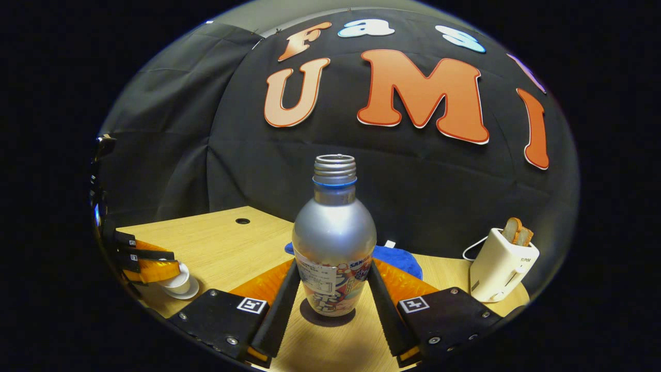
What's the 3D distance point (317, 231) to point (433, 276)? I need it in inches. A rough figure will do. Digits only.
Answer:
16
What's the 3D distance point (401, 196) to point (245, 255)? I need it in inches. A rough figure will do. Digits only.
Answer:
17
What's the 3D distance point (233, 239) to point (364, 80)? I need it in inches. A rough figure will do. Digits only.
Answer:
25
